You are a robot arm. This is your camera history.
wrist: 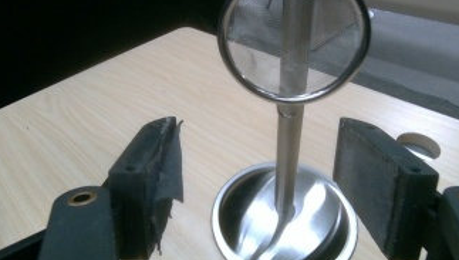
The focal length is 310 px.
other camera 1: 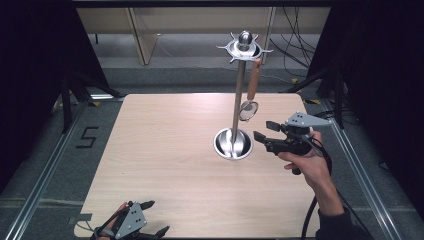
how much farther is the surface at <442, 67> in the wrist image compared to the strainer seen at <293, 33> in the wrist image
about 163.2 cm

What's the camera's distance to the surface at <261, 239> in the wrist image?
about 29.9 cm

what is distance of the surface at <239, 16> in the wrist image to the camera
about 17.2 cm

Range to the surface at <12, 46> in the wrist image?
about 71.3 cm

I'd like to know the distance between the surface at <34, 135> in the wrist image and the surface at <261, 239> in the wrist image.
about 35.7 cm

